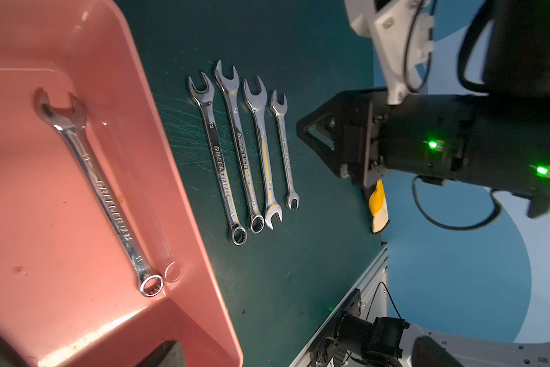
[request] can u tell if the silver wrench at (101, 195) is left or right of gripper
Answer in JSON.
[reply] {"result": "left"}
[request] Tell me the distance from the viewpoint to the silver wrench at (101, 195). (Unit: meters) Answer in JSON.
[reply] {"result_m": 0.17}
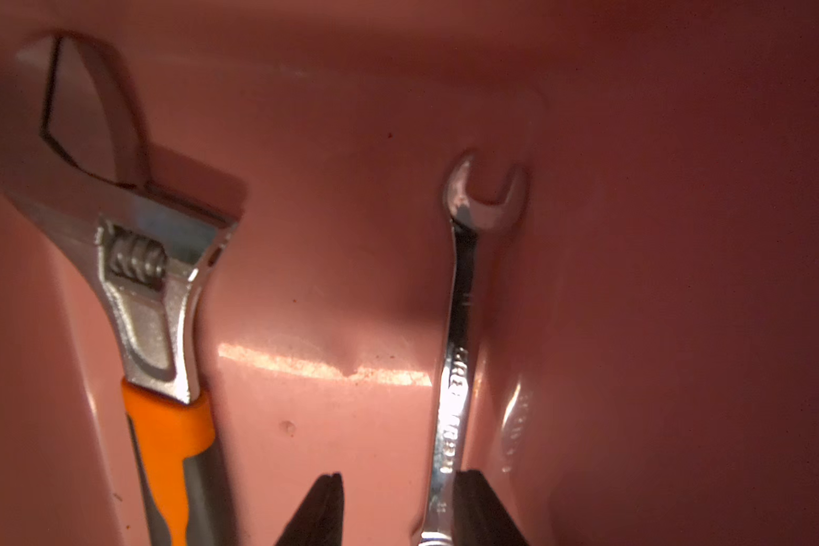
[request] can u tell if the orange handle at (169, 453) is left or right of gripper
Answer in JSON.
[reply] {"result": "left"}
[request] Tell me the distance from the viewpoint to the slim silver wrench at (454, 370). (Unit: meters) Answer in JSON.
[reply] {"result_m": 0.12}
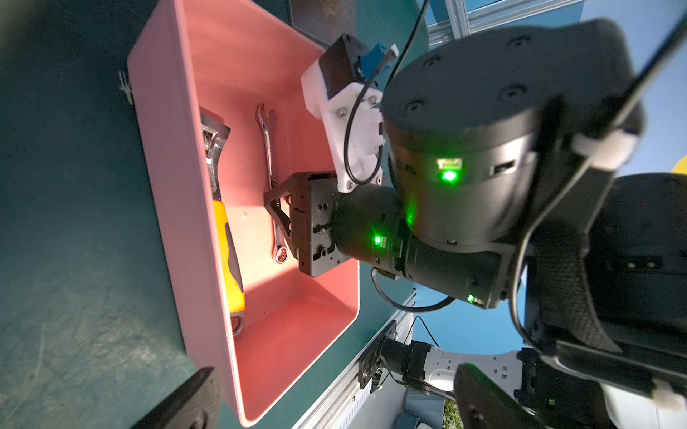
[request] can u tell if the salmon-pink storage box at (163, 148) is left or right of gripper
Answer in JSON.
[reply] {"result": "left"}
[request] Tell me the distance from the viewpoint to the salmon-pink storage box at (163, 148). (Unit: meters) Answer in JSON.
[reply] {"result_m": 0.14}
